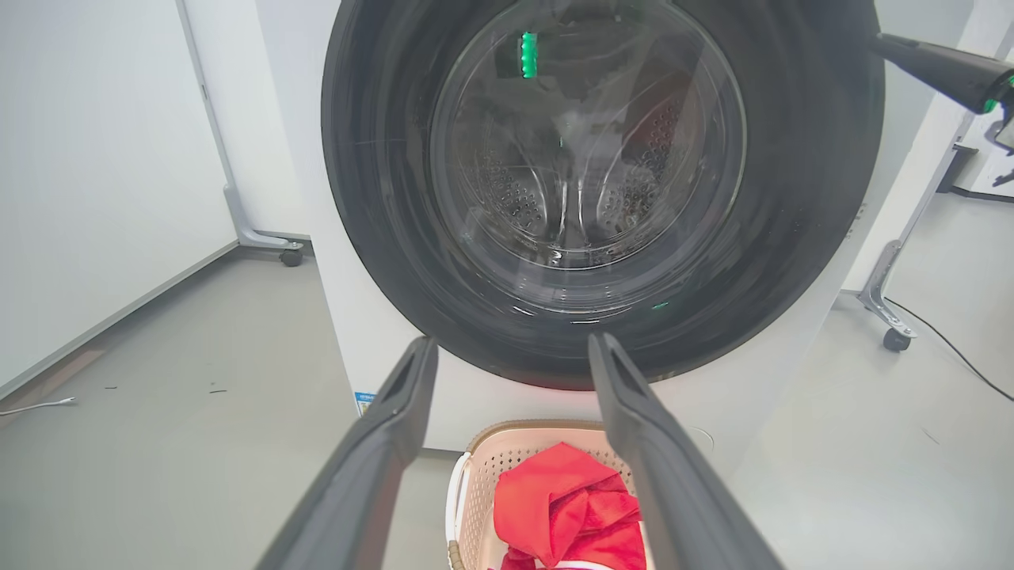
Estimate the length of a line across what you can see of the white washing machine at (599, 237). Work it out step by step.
Real size ≈ 54.7 cm
Edges: (313, 237), (861, 237)
Size in the image = 861 − 313 = 548 px
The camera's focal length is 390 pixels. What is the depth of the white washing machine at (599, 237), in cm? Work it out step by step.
Depth = focal length × real size ÷ size in the image = 390 × 54.7 ÷ 548 = 38.9 cm
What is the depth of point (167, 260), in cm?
85.7
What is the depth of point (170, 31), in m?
0.72
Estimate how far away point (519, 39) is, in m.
0.32
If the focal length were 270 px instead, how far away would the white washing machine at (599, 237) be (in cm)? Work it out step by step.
Depth = focal length × real size ÷ size in the image = 270 × 54.7 ÷ 548 = 27.0 cm
